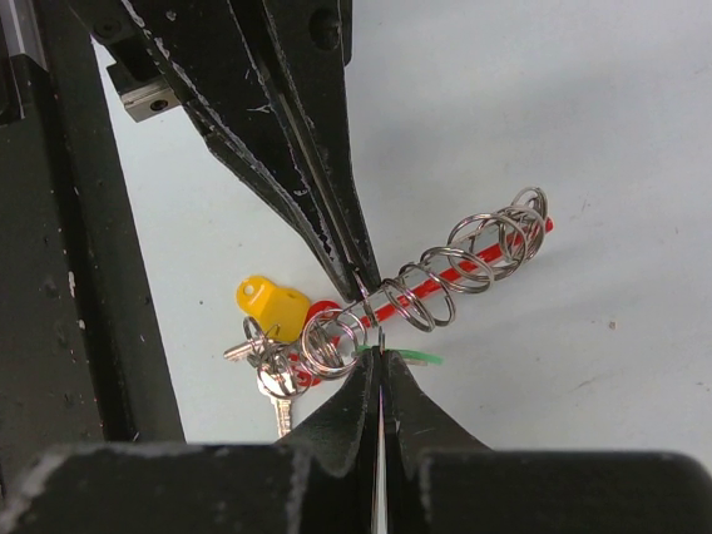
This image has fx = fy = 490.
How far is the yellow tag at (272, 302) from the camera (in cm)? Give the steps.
Physical span ≈ 2.5 cm
Edges: (262, 328), (279, 287)
Span in the image = √((279 - 262)² + (328 - 287)²) = 44 px
Distance = focal length · physical span / span in the image = 490 · 2.5 / 44 = 27.8 cm
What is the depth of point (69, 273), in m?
0.283
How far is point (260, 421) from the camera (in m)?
0.275
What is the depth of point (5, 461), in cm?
26.9
